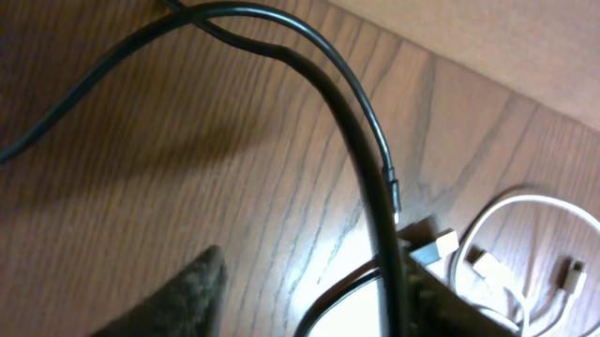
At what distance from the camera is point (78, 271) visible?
0.136m

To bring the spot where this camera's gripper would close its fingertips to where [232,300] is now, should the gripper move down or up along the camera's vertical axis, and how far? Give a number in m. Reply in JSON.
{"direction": "down", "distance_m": 0.034}

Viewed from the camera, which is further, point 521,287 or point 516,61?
point 521,287

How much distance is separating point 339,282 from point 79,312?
0.127 m

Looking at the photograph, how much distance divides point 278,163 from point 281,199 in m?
0.019

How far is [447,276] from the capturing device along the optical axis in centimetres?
18.5

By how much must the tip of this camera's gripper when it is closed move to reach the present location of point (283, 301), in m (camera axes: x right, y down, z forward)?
(-0.007, 0.037, 0.066)

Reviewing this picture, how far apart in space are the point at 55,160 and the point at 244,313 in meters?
0.113

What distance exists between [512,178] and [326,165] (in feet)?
0.408

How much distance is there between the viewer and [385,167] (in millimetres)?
167

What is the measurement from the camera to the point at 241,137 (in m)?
0.148

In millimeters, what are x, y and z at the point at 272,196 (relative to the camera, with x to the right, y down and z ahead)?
(-13, 15, 155)

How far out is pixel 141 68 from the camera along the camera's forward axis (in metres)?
0.135

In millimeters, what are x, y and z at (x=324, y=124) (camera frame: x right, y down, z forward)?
(14, -22, 158)

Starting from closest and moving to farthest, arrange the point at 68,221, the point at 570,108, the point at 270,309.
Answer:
the point at 68,221 → the point at 270,309 → the point at 570,108

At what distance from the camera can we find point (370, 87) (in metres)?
0.162

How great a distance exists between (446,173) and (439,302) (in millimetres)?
132

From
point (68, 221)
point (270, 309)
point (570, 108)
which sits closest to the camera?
point (68, 221)

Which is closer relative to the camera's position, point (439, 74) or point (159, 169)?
point (159, 169)

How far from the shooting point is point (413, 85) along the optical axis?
6.62 inches

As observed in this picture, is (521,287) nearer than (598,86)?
No

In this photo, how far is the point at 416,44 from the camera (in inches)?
6.54

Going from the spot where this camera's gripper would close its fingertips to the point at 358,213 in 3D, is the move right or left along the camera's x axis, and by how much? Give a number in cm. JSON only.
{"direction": "right", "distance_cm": 3.4}

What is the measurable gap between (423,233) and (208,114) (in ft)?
0.449

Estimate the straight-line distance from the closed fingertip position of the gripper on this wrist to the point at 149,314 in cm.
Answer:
4.6

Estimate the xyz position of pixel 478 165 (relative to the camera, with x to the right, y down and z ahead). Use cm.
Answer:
(11.0, -0.1, 18.3)

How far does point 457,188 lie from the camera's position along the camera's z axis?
0.595ft
